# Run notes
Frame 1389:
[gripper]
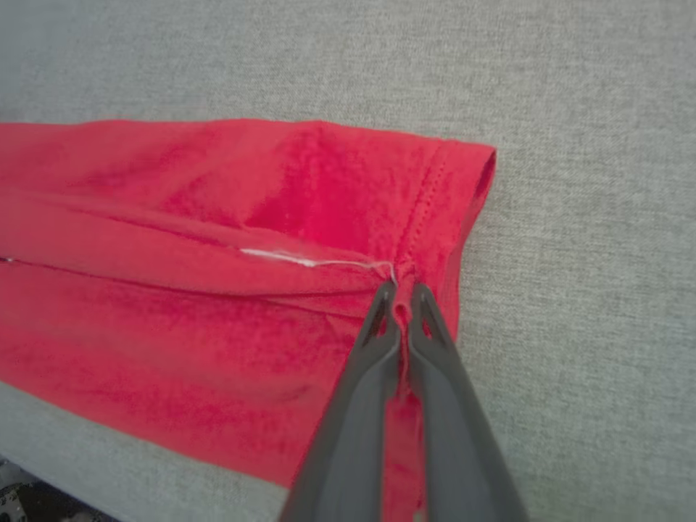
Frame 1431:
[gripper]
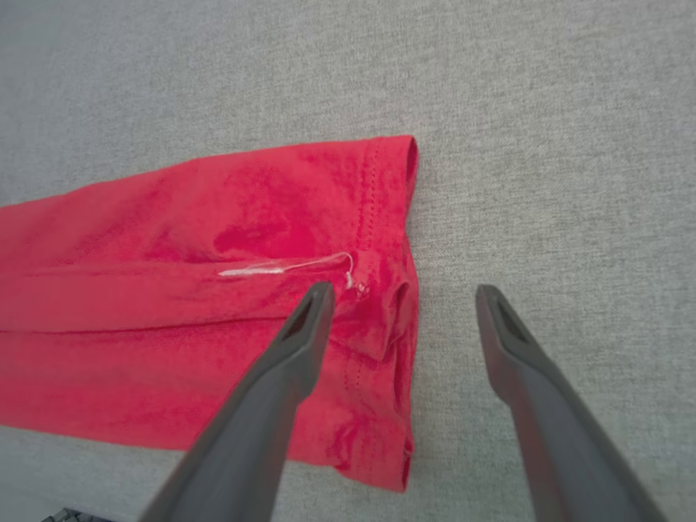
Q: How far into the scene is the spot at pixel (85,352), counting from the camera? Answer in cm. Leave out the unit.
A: 19.0
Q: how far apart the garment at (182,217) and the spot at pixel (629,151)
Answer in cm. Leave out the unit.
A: 18.2
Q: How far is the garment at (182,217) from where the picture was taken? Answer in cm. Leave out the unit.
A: 16.6
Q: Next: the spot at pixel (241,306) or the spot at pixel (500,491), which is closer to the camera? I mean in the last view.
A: spot at pixel (500,491)
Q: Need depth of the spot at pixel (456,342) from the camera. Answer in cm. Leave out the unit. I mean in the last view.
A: 13.0
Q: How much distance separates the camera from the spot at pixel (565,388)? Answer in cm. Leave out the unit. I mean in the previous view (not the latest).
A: 10.4
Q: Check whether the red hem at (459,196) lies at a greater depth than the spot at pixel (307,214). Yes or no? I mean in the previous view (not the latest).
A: no
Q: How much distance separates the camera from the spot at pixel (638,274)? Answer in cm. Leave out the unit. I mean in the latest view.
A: 10.9
